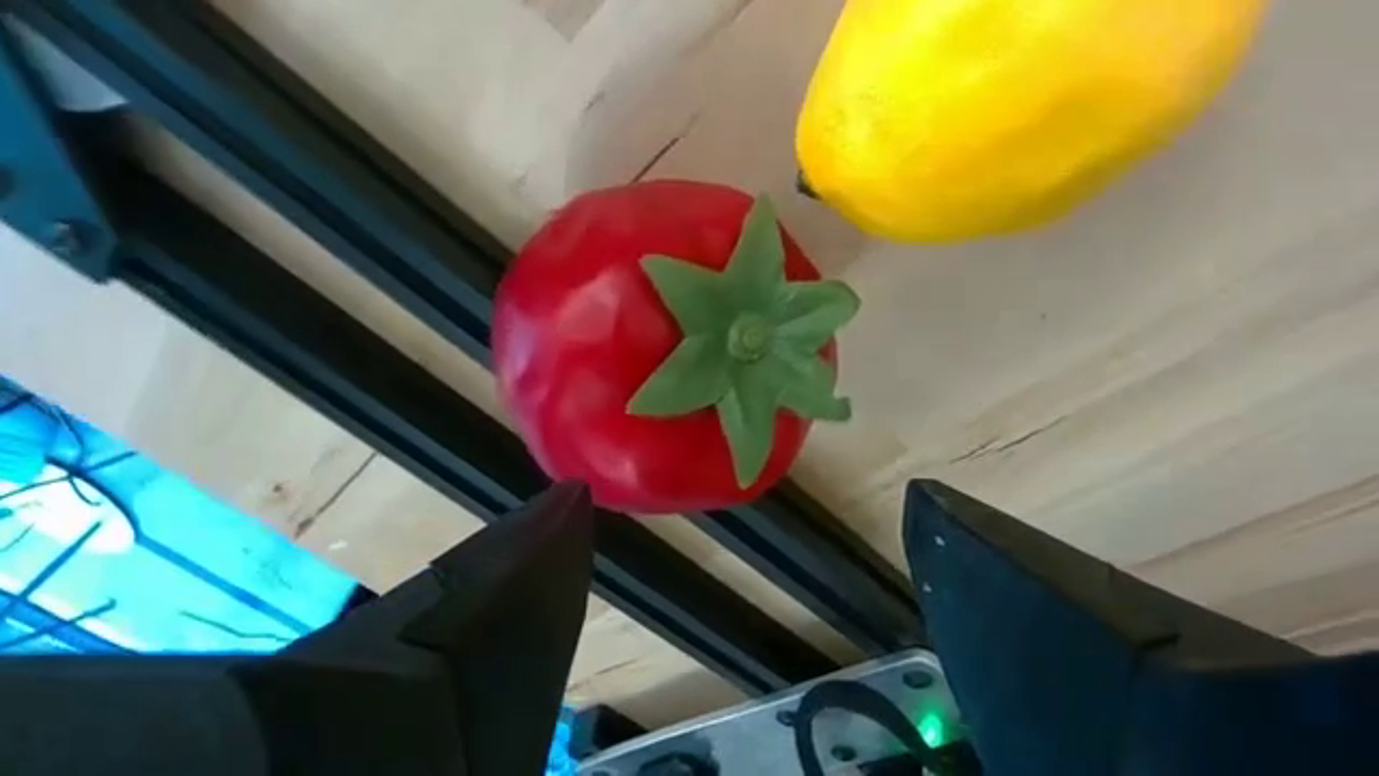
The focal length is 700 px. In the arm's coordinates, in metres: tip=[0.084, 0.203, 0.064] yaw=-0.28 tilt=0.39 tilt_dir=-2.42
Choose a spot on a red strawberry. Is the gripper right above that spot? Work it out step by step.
Red strawberry: pixel (645, 343)
Going straight down, the gripper lands at: (774, 438)
Offset right in the picture ≈ -0.022 m
Offset up in the picture ≈ 0.016 m
Picture right, in the arm's axes = (cos(yaw), sin(yaw)) = (cos(-0.28), sin(-0.28)) = (0.961, -0.276)
Picture up, in the arm's axes = (-sin(yaw), cos(yaw)) = (0.276, 0.961)
Move = offset right × picture right + offset up × picture up = -0.022 × (0.961, -0.276) + 0.016 × (0.276, 0.961) = (-0.017, 0.021) m
Goal = tip + move = (0.084, 0.203) + (-0.017, 0.021) = (0.067, 0.224) m
Distance to move = √((-0.017)² + 0.021²) = 0.027 m
Lined up (within 0.02 m)? 0.027 ≥ 0.02, so no
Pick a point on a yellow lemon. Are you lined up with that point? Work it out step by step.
Yellow lemon: pixel (1013, 98)
Going straight down, the gripper lands at: (774, 438)
Offset right in the picture ≈ 0.028 m
Offset up in the picture ≈ 0.056 m
Picture right, in the arm's axes = (cos(yaw), sin(yaw)) = (cos(-0.28), sin(-0.28)) = (0.961, -0.276)
Picture up, in the arm's axes = (-sin(yaw), cos(yaw)) = (0.276, 0.961)
Move = offset right × picture right + offset up × picture up = 0.028 × (0.961, -0.276) + 0.056 × (0.276, 0.961) = (0.042, 0.046) m
Goal = tip + move = (0.084, 0.203) + (0.042, 0.046) = (0.126, 0.249) m
Distance to move = √(0.042² + 0.046²) = 0.062 m
Lined up (within 0.02 m)? 0.062 ≥ 0.02, so no
